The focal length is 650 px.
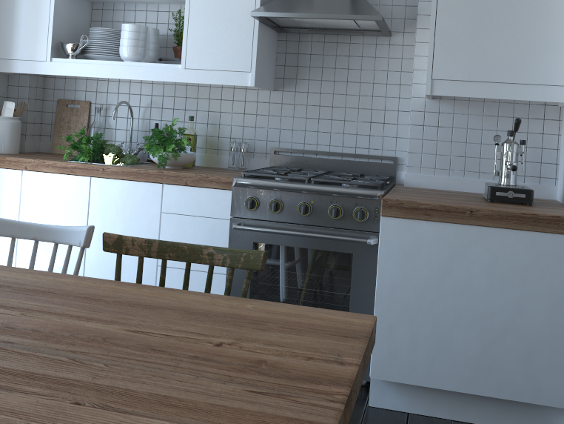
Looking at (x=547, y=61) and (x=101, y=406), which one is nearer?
(x=101, y=406)

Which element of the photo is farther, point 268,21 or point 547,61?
point 268,21

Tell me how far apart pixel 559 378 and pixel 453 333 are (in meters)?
0.42

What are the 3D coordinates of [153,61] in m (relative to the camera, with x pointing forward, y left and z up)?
(3.60, 0.72, 0.84)

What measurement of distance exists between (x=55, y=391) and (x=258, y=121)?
2.68 meters

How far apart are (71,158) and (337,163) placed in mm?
1423

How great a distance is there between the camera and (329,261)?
2958 millimetres

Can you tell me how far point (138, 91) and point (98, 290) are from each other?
2.35 m

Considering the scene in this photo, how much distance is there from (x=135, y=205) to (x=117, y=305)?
71.8 inches

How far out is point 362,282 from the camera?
9.61 ft

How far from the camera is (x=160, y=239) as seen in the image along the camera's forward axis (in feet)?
10.8

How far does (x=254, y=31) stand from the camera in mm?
3198

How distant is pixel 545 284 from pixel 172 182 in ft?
5.77

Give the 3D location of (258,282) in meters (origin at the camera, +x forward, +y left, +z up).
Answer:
(3.05, 0.11, -0.32)

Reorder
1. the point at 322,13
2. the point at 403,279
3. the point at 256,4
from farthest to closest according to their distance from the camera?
1. the point at 256,4
2. the point at 322,13
3. the point at 403,279

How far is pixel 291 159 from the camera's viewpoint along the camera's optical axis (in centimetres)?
359

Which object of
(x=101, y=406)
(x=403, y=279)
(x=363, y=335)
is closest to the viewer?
(x=101, y=406)

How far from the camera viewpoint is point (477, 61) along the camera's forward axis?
282cm

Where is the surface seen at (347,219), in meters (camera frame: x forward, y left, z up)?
(2.91, -0.29, -0.03)

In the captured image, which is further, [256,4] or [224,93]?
[224,93]

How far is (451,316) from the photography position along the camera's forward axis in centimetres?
267

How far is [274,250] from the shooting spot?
3015 mm

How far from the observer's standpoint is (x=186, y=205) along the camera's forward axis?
10.7ft
